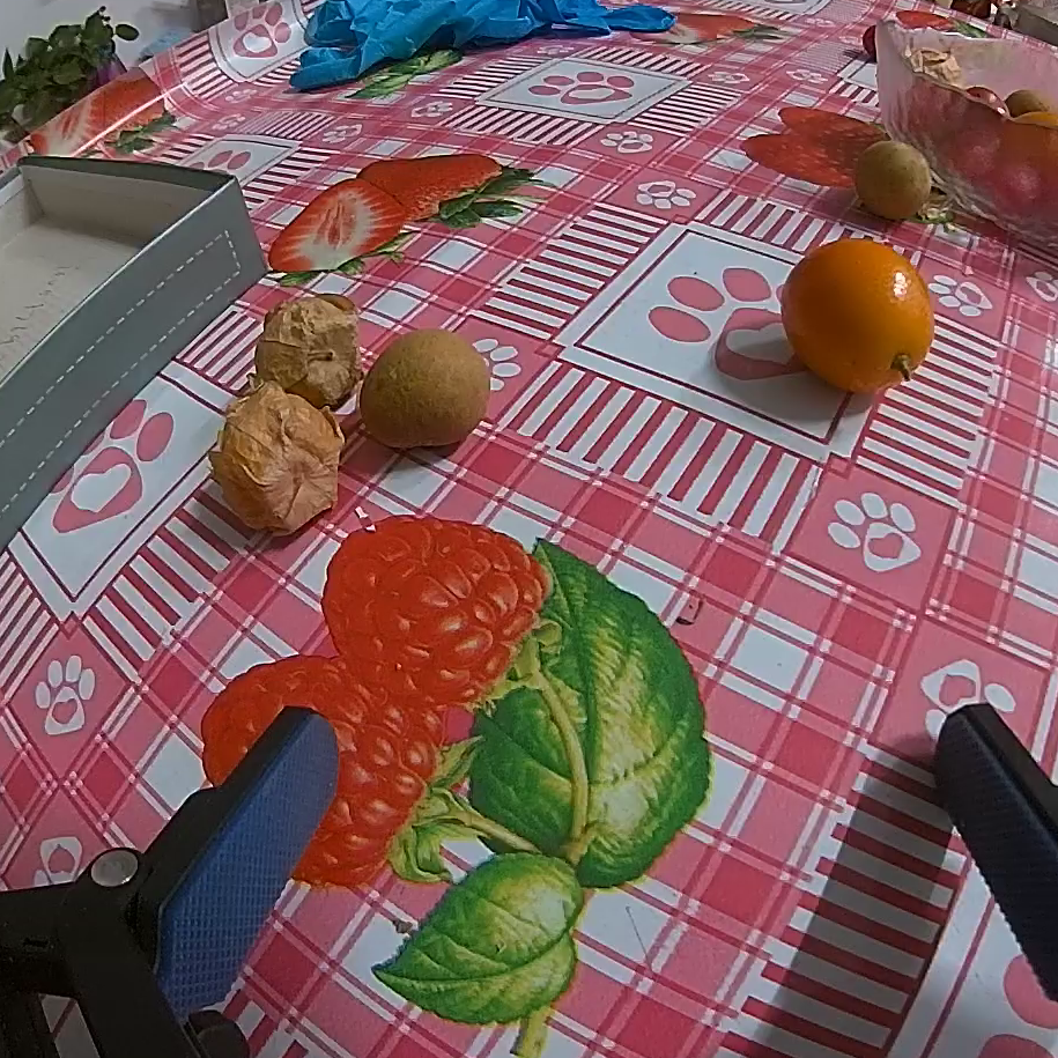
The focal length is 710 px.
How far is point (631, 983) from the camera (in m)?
0.090
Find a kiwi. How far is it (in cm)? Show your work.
Position in the image: (423, 394)
Edge pixels: (419, 329), (428, 446)
Size in the image = sqrt((428 - 419)**2 + (446 - 329)**2) = 117 px
Real size ~ 2.4 cm
Depth = focal length * real size / size in the image = 710 * 2.4 / 117 = 14.6 cm
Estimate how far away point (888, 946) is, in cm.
9.1
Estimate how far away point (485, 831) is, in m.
0.103
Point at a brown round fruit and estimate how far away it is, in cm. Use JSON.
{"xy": [893, 179], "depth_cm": 19.3}
